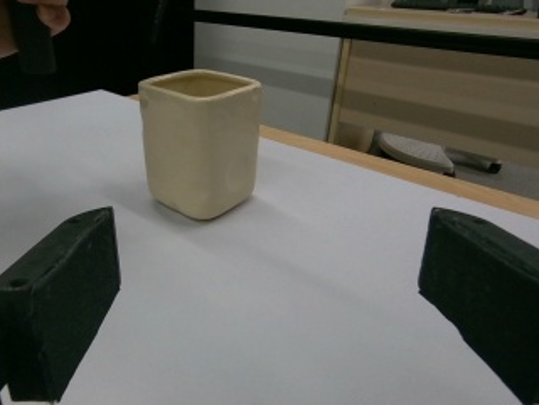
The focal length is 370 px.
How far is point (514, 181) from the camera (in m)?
1.788
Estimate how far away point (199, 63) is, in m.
1.810
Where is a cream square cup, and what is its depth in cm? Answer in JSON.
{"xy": [201, 105], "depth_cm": 25.5}
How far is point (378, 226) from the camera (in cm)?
31.7
